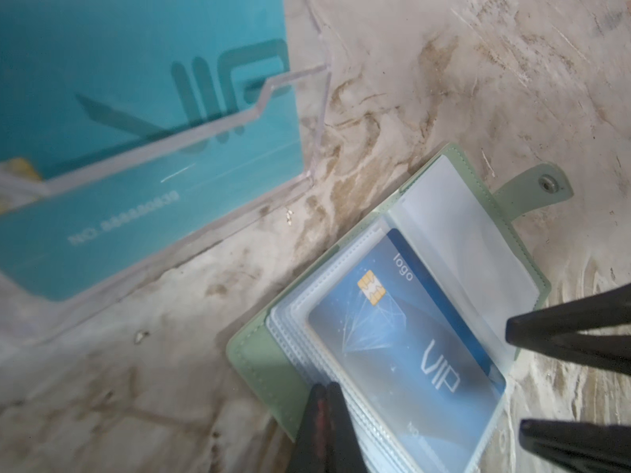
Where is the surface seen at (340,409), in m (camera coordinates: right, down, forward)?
(0.008, 0.048, 0.077)

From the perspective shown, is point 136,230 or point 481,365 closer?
point 136,230

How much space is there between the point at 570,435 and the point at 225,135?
0.423 ft

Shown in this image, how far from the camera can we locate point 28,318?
2.96 inches

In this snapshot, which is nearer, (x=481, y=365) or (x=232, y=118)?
(x=232, y=118)

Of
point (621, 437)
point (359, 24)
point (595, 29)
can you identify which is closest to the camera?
point (621, 437)

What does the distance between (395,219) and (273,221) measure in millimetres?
55

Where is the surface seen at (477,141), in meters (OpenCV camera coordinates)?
(0.107, -0.058, 0.176)

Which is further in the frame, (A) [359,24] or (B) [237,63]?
(A) [359,24]

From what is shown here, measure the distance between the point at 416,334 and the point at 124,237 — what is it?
106 millimetres

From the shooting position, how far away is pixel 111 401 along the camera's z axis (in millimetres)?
78

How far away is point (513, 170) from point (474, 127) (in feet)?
0.14

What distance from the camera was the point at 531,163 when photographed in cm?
19.5

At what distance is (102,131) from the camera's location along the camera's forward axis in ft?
0.21

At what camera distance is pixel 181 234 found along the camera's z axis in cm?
8.7

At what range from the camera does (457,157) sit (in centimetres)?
16.0

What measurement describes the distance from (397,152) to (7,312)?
6.23 inches

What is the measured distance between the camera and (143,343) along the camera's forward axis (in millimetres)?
84

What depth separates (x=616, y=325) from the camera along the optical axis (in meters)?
0.09

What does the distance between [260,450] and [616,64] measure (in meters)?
0.52

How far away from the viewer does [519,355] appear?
143mm

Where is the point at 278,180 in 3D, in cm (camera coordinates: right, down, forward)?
(-1.4, -1.9, 10.3)

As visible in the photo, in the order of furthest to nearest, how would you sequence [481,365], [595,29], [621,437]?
[595,29], [481,365], [621,437]
